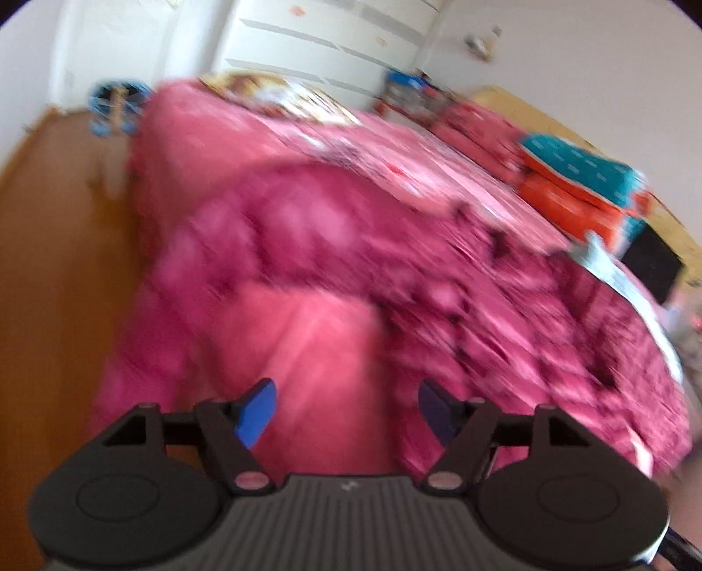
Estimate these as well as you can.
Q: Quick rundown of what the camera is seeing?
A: A bedroom with a magenta puffer jacket spread over a bed with pink bedding, cushions along the wall side, and the black gripper in the foreground.
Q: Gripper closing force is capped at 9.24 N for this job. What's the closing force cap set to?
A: 9.24 N
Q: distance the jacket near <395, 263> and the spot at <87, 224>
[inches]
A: 43.6
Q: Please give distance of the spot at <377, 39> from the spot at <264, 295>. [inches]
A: 106.0
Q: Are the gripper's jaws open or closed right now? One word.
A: Open
